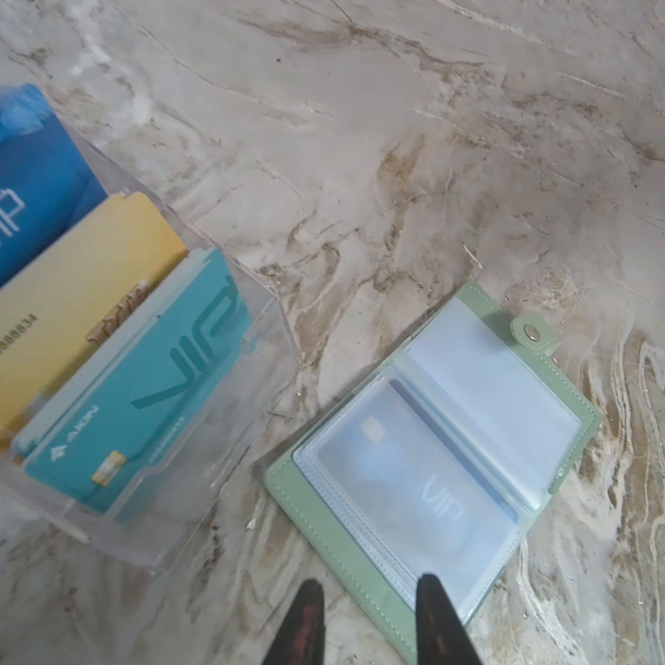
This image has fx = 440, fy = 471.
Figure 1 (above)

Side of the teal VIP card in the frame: left.
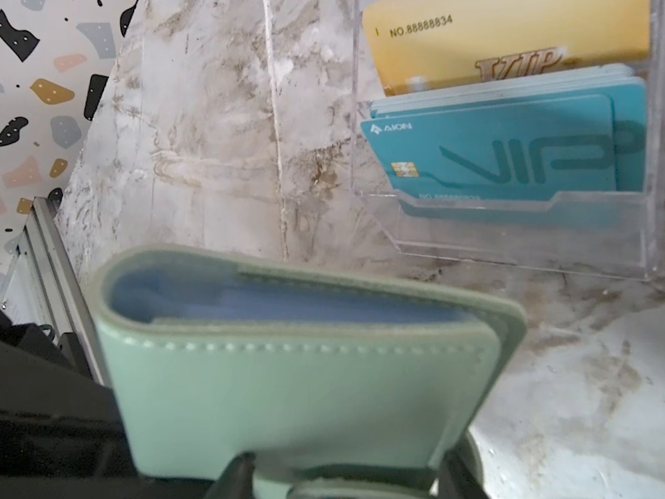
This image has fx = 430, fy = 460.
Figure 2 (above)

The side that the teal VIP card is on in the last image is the right.
